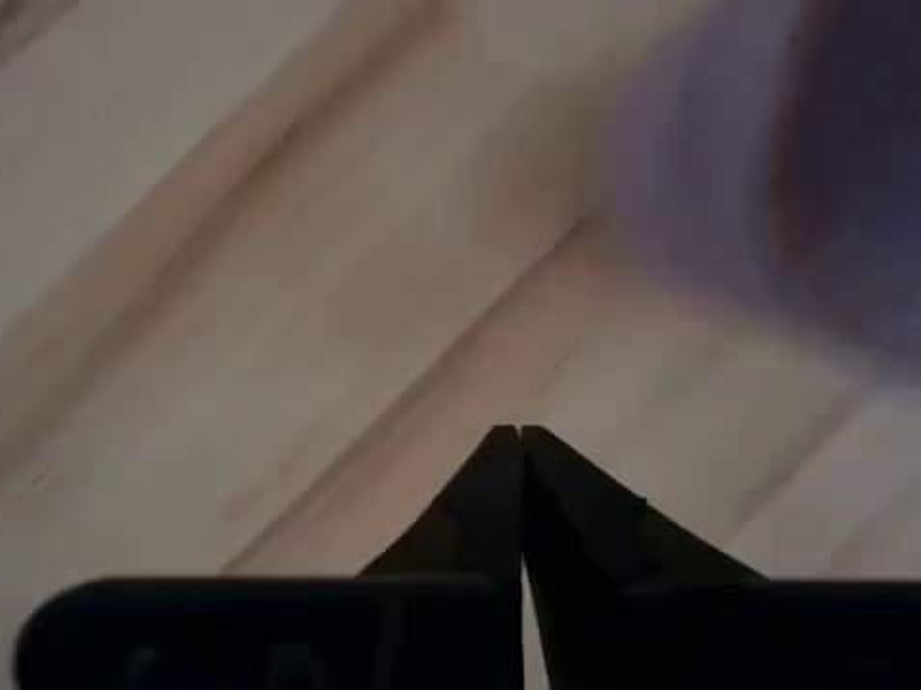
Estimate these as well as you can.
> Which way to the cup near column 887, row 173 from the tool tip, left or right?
right
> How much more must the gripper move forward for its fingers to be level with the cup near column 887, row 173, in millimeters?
137
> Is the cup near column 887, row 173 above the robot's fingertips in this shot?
yes
